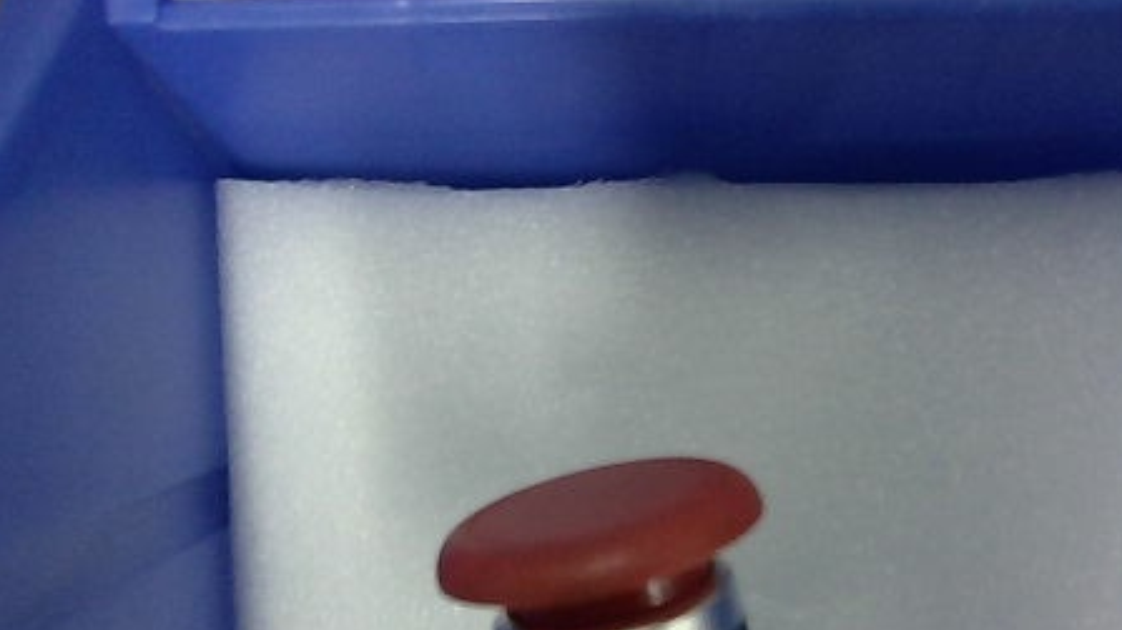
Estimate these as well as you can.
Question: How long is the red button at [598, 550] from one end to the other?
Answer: 0.037 m

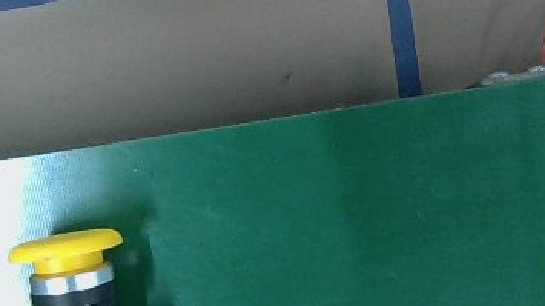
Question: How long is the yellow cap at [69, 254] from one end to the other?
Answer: 0.036 m

